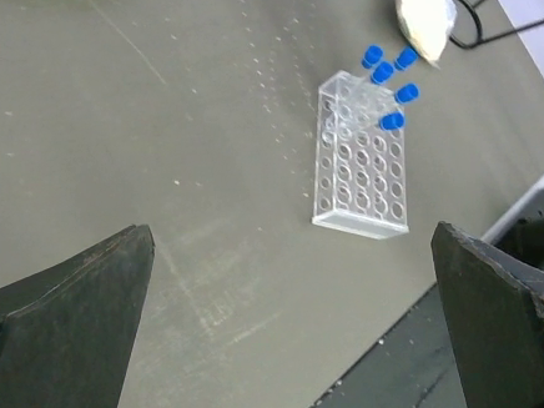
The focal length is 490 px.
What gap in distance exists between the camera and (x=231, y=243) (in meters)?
0.37

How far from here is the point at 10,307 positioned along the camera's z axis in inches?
3.43

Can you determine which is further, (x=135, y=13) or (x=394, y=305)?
(x=394, y=305)

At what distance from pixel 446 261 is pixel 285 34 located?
1.169ft

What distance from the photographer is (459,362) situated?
0.13 m

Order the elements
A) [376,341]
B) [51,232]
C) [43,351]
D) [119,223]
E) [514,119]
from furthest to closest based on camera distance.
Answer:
[514,119]
[376,341]
[119,223]
[51,232]
[43,351]

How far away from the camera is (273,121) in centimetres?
41.3

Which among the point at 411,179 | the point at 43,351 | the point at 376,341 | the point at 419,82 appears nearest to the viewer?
the point at 43,351

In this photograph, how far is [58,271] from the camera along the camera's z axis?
0.11 meters

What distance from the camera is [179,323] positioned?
0.34 metres

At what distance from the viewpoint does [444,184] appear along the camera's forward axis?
499 mm

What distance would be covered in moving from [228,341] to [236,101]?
0.19 m

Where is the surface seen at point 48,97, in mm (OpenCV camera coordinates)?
(-151, -72, 328)

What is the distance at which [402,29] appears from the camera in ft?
1.69

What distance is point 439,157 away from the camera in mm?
506

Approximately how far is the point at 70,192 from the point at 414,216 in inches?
12.06

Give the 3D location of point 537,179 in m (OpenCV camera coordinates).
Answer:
(0.325, -0.030, 0.583)

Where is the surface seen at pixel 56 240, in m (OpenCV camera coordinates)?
(-0.135, 0.022, 0.310)

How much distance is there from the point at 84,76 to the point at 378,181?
0.802 ft

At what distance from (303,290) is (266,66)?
19.4cm

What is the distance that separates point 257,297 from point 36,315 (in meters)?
0.28

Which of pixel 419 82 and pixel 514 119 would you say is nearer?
pixel 419 82

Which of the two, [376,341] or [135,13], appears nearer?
[135,13]
